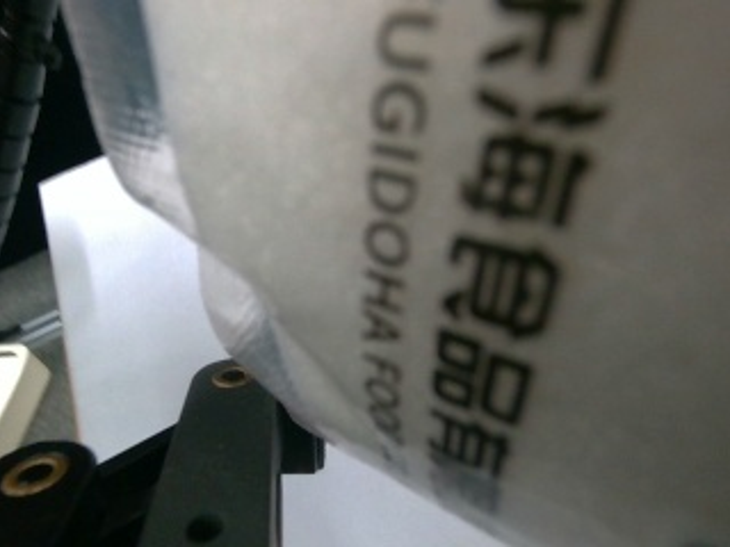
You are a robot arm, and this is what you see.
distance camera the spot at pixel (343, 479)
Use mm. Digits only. 187
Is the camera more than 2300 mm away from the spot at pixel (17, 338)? No.
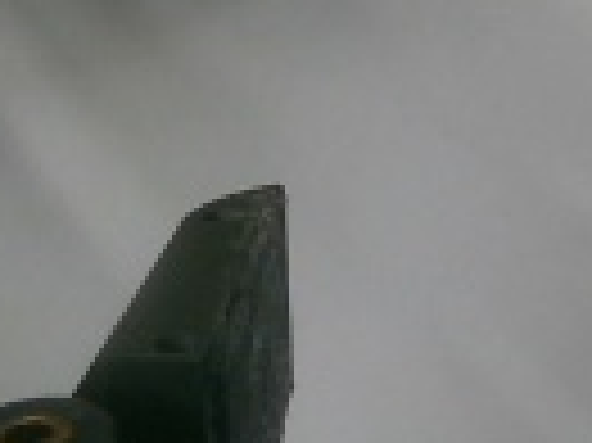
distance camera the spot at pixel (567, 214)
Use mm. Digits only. 184
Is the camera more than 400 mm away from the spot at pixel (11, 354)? No.
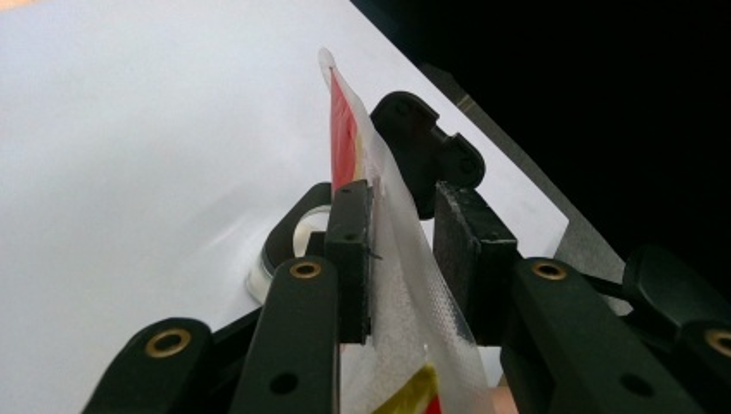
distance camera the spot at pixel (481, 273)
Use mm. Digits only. 81
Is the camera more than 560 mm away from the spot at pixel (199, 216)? No.
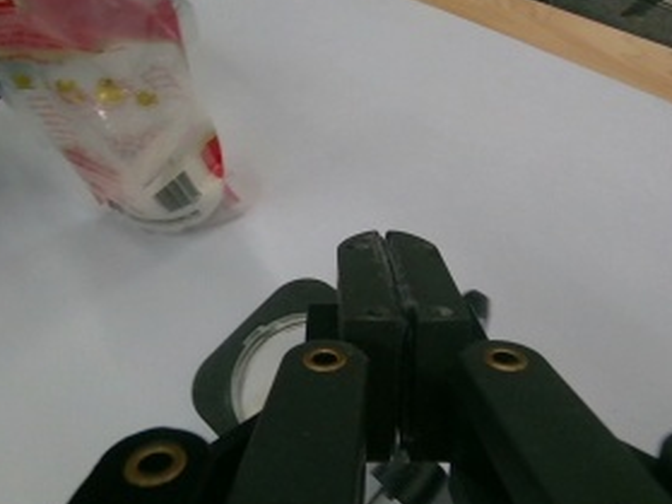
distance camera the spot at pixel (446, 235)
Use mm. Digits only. 322
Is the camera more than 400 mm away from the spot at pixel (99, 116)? No.
